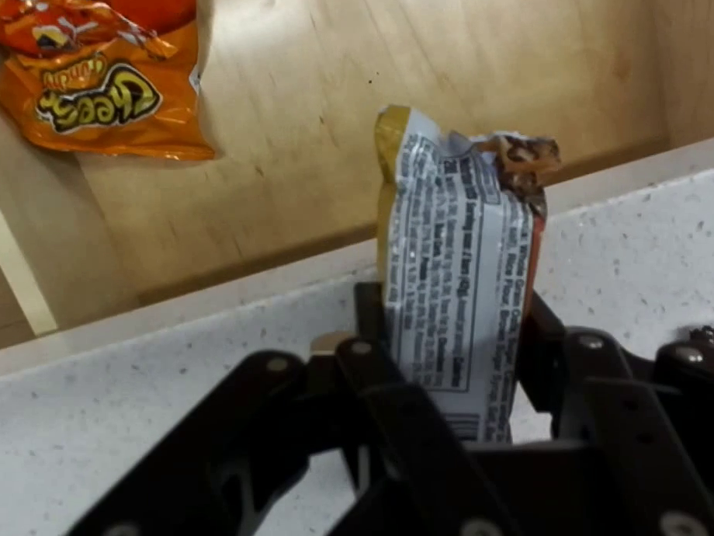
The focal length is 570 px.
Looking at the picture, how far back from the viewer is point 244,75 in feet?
1.048

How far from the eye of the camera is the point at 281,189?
1.118 ft

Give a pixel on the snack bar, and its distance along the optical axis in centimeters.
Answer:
[450,247], 14.4 centimeters

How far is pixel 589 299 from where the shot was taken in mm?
206

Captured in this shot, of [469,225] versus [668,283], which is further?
[668,283]

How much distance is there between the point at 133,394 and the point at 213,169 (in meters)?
0.162

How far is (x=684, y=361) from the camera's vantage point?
0.395 feet

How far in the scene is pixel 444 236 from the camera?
14.4cm

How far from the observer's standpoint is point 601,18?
311mm

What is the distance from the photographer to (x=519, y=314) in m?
0.145

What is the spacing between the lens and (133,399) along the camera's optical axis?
0.216 metres

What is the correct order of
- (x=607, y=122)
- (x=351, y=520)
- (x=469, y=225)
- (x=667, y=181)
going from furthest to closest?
(x=607, y=122) > (x=667, y=181) > (x=469, y=225) > (x=351, y=520)

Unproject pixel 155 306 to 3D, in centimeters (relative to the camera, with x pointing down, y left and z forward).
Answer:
(1.5, 8.1, 22.6)

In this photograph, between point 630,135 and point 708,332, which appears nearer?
point 708,332

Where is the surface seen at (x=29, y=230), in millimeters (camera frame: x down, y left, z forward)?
(-18, 157, 267)

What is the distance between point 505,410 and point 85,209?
0.882 ft

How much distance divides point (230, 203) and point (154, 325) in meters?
0.143

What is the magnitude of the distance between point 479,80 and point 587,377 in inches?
9.59
